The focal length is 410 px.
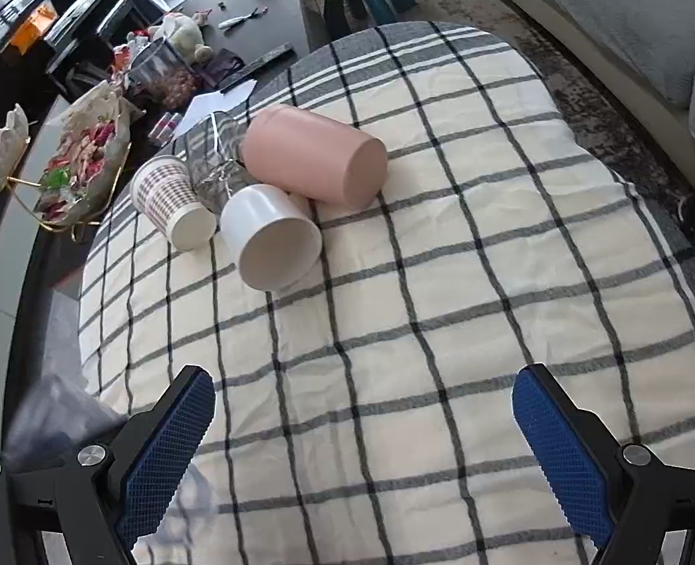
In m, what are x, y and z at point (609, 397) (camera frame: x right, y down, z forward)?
(0.152, 0.070, 0.198)

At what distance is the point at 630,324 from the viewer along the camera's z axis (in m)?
0.21

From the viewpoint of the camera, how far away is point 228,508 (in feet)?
0.88

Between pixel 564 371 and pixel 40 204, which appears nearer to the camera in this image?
pixel 564 371

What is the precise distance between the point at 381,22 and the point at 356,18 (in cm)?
8.7

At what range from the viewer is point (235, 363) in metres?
0.32

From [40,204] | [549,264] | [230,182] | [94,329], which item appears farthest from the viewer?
[40,204]

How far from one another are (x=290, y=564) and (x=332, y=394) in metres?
0.13

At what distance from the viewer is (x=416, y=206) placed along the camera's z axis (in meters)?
0.31

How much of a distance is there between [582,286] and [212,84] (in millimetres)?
744

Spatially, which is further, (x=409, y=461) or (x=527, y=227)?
(x=527, y=227)

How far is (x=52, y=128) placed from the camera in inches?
65.25

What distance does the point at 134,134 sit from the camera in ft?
2.52

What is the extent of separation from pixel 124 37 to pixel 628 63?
2.94 meters

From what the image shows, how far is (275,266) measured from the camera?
304 millimetres

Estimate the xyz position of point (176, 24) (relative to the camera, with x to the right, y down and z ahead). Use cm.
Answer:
(-42.9, -62.3, 79.7)

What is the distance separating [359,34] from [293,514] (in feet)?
1.64

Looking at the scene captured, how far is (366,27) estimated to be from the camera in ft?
3.92

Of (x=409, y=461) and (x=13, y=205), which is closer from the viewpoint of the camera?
(x=409, y=461)

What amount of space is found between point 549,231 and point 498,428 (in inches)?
5.29

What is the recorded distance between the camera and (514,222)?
0.27 metres

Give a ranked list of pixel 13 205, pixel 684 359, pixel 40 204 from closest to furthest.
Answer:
pixel 684 359 → pixel 40 204 → pixel 13 205

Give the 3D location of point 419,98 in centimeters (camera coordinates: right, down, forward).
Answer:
(6.6, -17.0, 35.0)
